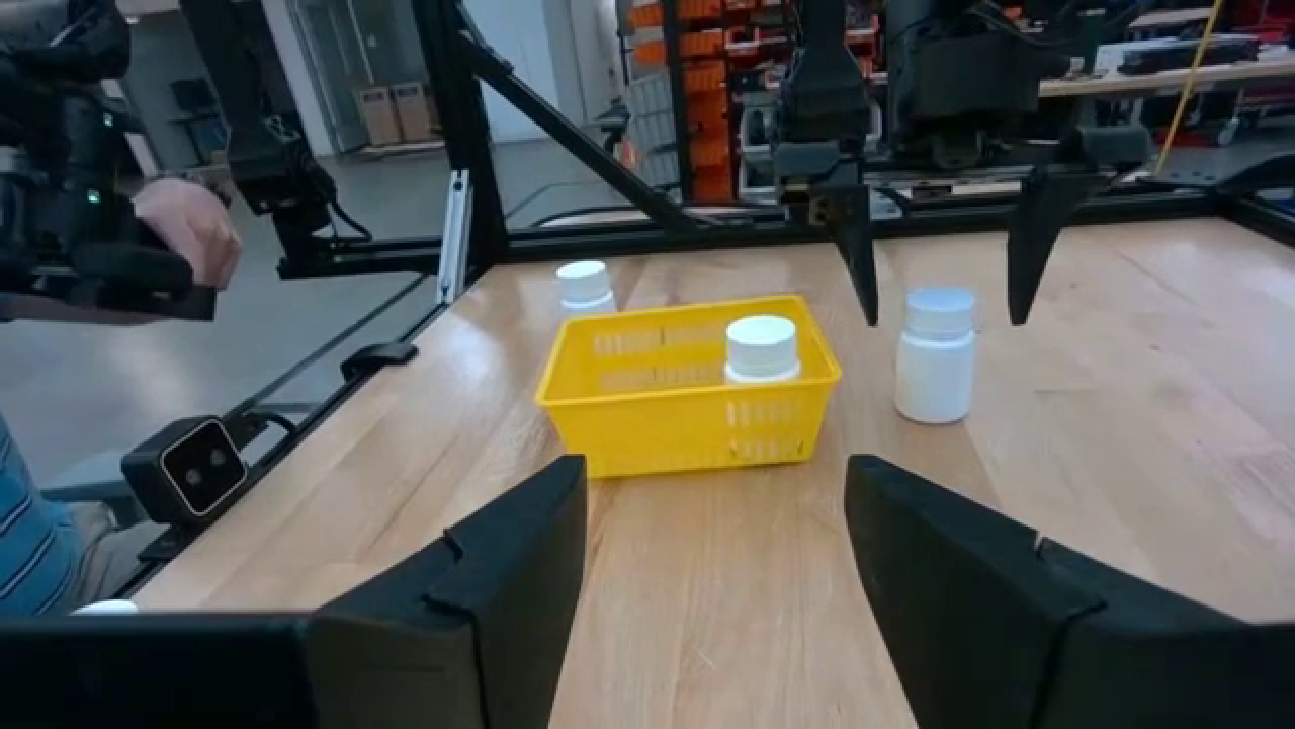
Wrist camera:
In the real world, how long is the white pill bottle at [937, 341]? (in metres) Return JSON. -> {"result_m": 0.076}
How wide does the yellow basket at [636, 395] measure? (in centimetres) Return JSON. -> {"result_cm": 15.3}
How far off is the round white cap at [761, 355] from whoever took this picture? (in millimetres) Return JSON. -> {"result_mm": 326}
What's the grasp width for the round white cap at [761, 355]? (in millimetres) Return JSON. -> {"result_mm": 34}
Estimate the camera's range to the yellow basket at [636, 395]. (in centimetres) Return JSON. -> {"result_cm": 32.4}
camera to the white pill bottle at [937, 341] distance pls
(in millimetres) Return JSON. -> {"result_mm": 349}
